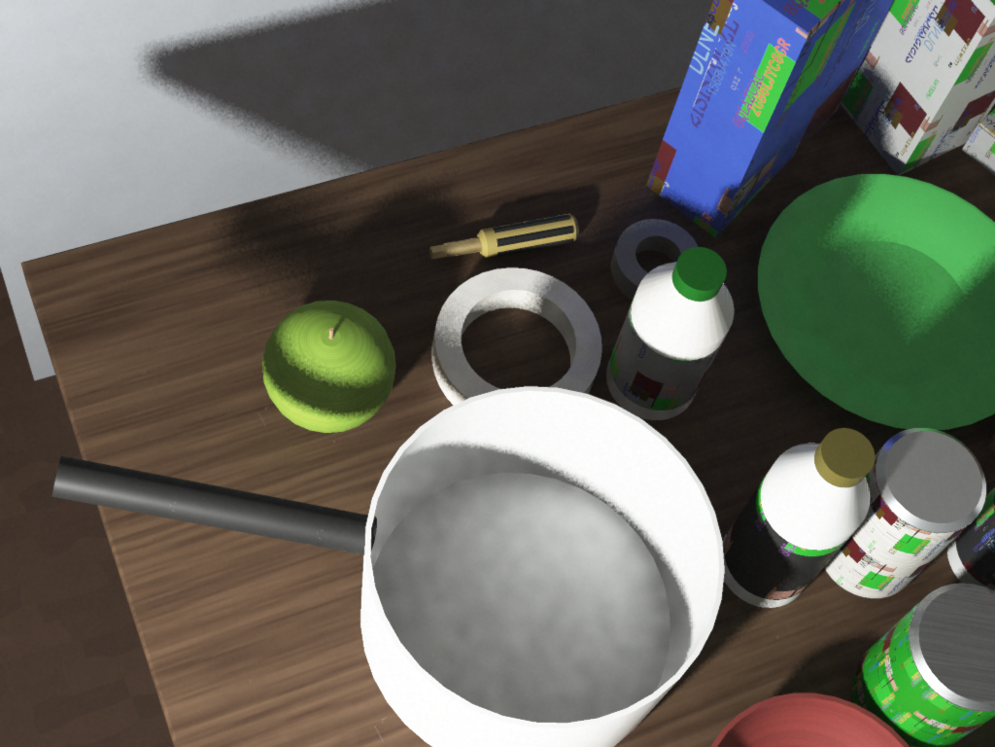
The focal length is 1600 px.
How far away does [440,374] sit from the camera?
3.404 feet

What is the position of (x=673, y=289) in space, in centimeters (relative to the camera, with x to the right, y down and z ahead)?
(10.5, -5.0, 95.5)

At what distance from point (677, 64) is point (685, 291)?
2.725 feet

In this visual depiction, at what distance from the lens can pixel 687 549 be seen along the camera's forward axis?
949mm

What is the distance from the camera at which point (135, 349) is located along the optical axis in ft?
3.394

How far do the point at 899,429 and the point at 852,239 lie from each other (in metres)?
0.146

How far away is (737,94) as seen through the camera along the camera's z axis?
3.308ft

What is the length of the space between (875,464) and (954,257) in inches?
10.59

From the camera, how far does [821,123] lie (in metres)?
1.174

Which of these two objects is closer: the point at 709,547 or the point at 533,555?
the point at 709,547

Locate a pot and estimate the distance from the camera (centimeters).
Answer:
(501, 565), 99.3 centimeters

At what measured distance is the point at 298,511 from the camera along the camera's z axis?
2.847 ft

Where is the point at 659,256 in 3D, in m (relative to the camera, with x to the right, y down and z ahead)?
(0.113, -0.082, 1.116)

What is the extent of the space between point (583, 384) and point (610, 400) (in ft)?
0.108

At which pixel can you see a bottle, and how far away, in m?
(798, 518), 0.898 m

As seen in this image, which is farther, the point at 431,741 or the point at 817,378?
the point at 817,378

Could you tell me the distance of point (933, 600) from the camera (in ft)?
2.959

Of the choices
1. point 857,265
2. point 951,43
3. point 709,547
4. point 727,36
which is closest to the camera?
point 709,547

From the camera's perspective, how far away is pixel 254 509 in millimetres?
860
